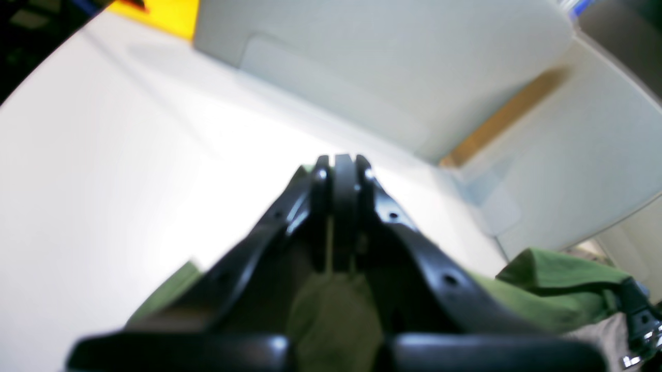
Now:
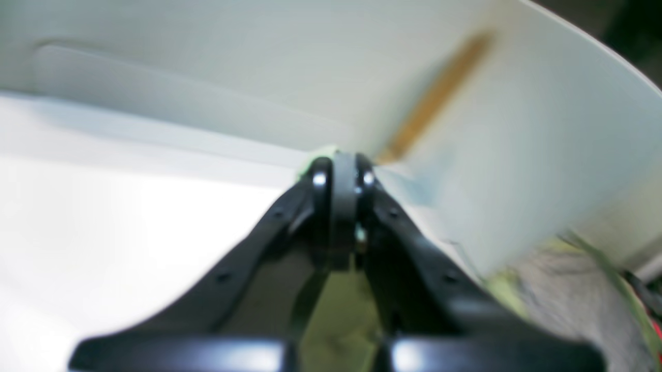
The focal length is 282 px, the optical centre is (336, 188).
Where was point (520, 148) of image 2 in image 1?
[567, 163]
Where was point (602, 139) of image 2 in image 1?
[635, 160]
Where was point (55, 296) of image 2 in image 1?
[255, 178]
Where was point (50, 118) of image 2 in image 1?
[245, 84]
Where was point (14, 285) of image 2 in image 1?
[237, 167]
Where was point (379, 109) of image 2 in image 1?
[453, 117]
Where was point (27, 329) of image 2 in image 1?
[245, 189]
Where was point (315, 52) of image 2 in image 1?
[416, 67]
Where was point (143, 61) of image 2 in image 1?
[307, 58]
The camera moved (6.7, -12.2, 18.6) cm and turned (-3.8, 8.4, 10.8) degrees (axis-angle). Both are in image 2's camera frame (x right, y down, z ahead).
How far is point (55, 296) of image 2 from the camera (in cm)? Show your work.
Same point in image 1: (255, 178)
Lens distortion: too large to triangulate
Depth ≈ 27.3 cm
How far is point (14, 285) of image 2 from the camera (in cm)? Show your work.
Same point in image 1: (237, 167)
Lens distortion: too large to triangulate
Depth ≈ 26.4 cm
